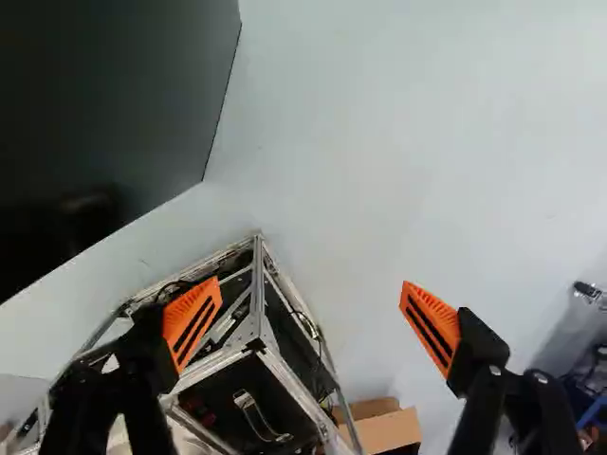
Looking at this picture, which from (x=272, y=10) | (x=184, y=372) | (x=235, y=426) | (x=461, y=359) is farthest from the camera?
(x=272, y=10)

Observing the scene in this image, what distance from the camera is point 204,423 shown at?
0.394 m

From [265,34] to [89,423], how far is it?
0.872 metres

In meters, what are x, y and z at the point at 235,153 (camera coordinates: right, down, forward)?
(-0.245, -0.276, 0.740)

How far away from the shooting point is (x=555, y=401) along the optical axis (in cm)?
8.7

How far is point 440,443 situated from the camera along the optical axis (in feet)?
5.625

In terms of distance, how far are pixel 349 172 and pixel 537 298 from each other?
148.5 cm

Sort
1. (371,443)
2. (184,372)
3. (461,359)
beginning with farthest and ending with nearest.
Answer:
(371,443), (184,372), (461,359)

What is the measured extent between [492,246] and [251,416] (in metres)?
1.290

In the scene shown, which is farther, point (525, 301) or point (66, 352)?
point (525, 301)

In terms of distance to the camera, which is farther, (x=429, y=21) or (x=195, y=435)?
(x=429, y=21)

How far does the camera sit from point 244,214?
32.10 inches

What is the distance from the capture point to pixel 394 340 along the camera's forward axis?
1.206 meters

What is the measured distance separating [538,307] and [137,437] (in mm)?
2022

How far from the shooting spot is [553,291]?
1360mm

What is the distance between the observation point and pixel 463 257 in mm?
1104

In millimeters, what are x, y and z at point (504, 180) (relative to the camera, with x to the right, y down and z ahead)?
(880, -256, 1006)

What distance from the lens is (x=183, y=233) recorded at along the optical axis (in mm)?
794

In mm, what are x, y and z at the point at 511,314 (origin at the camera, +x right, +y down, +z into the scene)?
(1229, 472, 1348)

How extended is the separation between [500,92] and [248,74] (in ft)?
3.111

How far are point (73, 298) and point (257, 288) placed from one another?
2.677 feet

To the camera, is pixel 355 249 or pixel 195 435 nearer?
pixel 195 435

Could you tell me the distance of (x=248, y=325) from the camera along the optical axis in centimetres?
35.6
